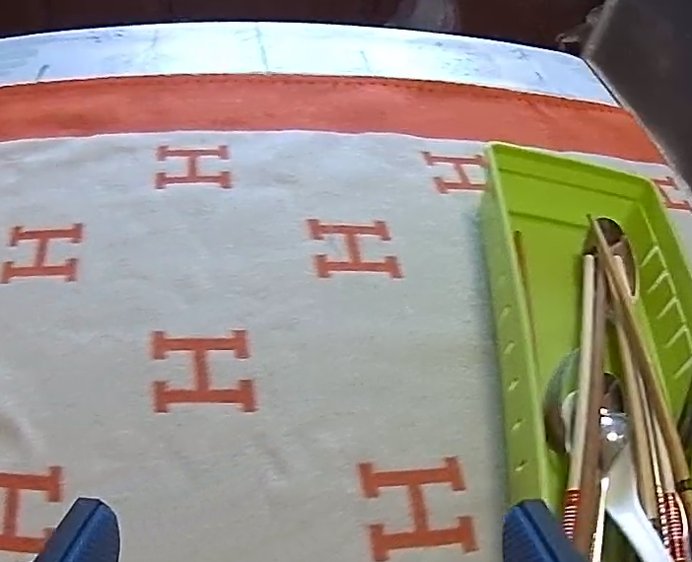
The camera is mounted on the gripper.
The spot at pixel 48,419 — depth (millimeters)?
244

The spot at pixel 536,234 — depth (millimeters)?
366

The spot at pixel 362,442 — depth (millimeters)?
261

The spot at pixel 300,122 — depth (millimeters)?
411

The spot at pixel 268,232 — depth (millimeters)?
337

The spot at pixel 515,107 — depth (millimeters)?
470

